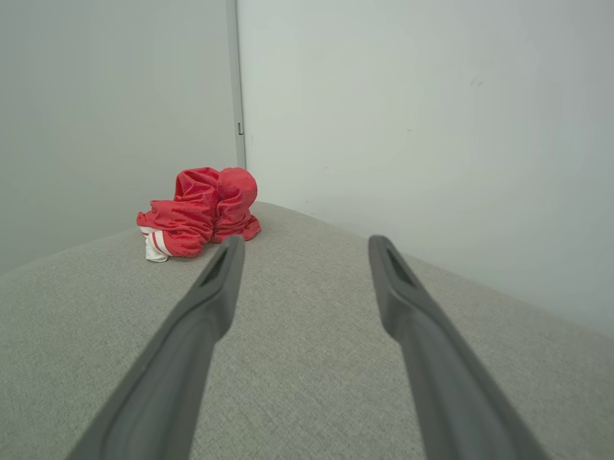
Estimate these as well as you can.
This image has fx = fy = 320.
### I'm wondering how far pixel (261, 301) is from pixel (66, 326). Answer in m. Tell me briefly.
Estimated: 0.202 meters.

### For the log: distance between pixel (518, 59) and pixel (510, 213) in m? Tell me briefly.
About 0.240 meters apart.

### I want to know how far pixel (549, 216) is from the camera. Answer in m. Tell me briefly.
0.486 meters.

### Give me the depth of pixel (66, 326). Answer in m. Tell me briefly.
I'd estimate 0.312 meters.

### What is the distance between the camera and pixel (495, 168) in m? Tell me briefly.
I'd say 0.521 meters.

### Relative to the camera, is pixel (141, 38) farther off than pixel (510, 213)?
Yes.

